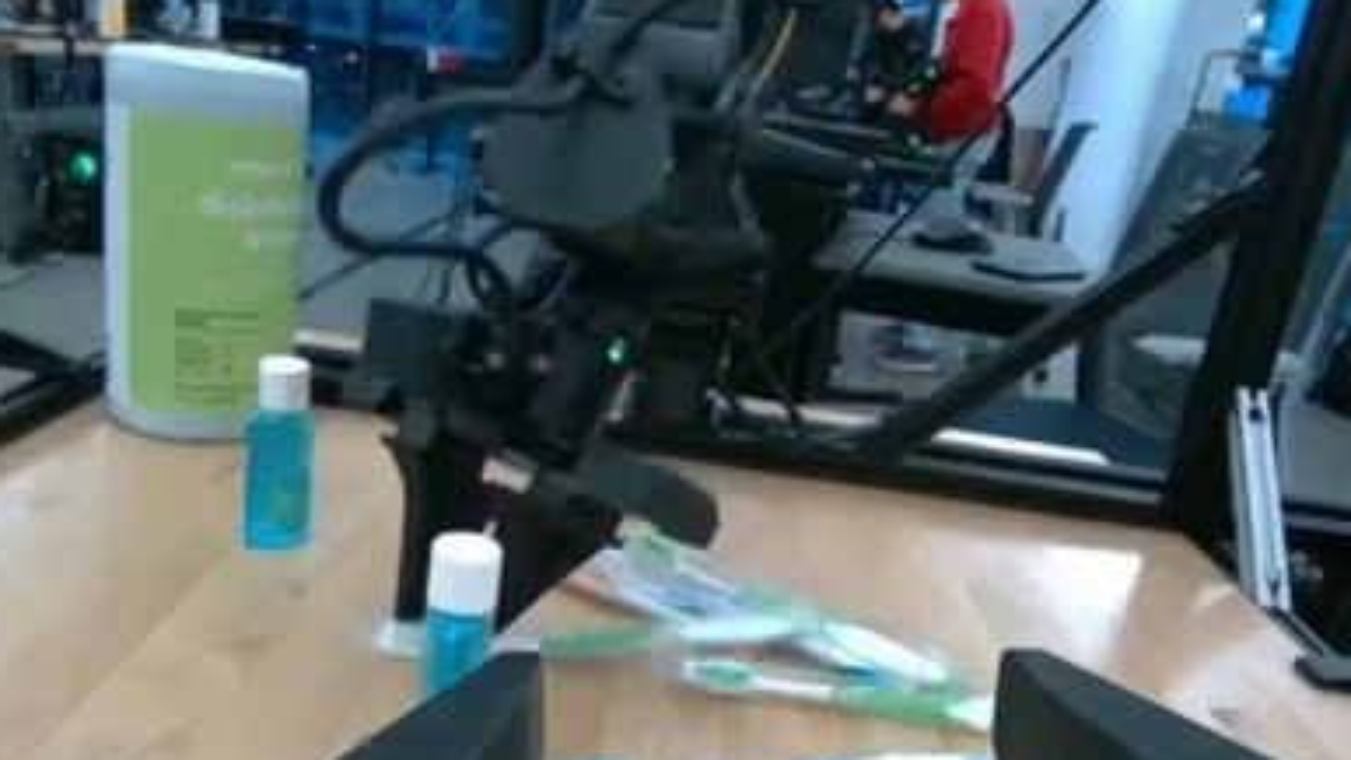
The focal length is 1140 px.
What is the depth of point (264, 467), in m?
0.533
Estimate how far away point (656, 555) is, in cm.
60.2
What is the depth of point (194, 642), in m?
0.458
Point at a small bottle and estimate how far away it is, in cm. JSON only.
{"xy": [281, 429], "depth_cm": 52.7}
